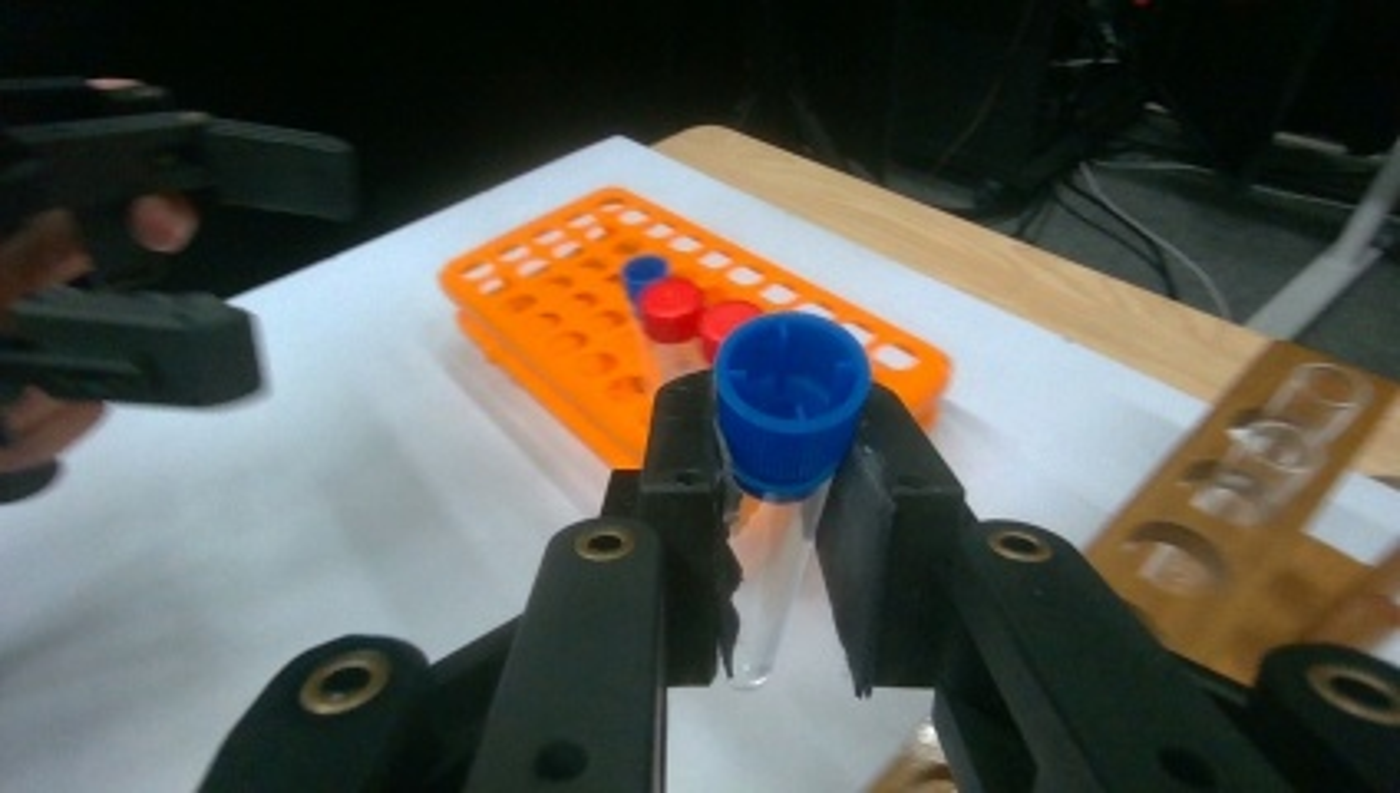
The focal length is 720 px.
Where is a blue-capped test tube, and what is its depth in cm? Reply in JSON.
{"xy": [790, 365], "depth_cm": 8.5}
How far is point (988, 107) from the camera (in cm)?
144.8
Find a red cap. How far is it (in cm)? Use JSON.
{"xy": [671, 302], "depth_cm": 21.8}
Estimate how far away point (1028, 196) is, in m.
1.650
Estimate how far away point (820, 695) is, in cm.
24.7
